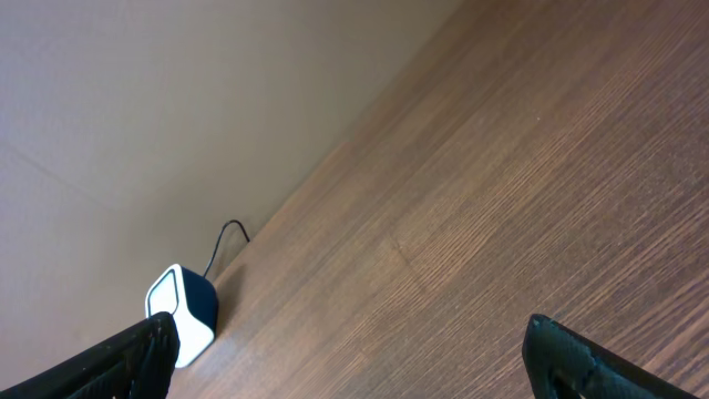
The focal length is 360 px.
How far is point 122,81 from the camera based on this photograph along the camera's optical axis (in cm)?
51.1

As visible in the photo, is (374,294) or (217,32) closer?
(374,294)

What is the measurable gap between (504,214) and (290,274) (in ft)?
0.913

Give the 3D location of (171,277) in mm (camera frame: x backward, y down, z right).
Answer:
(-535, 119, -270)

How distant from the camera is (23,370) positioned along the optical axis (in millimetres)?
617

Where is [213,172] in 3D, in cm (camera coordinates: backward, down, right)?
(-58.7, -4.2, -22.6)

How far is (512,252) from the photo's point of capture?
0.252 meters

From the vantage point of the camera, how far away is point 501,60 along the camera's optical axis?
40.6cm

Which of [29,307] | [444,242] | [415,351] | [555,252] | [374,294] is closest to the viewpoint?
[555,252]

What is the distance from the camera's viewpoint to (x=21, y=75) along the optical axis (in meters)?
0.478

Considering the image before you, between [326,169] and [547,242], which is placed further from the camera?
[326,169]

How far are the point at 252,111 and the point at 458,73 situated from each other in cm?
31.5

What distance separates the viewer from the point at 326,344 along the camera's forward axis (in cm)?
33.3

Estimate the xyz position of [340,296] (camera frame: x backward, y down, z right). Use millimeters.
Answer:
(-360, 98, -11)

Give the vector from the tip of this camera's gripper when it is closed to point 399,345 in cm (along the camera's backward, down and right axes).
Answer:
(-17.8, 7.7, 3.7)

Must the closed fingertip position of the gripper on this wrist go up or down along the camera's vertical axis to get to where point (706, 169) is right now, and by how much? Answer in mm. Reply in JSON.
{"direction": "up", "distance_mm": 51}

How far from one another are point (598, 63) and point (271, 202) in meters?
0.495

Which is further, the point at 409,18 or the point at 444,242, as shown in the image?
the point at 409,18

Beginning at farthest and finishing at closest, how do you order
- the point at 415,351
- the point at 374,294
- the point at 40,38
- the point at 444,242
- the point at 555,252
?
the point at 40,38
the point at 374,294
the point at 444,242
the point at 415,351
the point at 555,252

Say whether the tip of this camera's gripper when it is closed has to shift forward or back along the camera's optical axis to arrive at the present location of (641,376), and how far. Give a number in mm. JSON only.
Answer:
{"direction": "back", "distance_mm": 33}

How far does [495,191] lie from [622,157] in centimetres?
8.8

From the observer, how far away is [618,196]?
8.73 inches

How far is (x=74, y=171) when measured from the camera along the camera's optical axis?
53.4cm

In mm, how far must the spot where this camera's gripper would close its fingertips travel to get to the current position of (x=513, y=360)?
160

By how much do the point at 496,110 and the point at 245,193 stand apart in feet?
1.383

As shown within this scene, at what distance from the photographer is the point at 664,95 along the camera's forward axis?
0.790ft

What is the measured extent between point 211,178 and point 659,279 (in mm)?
568
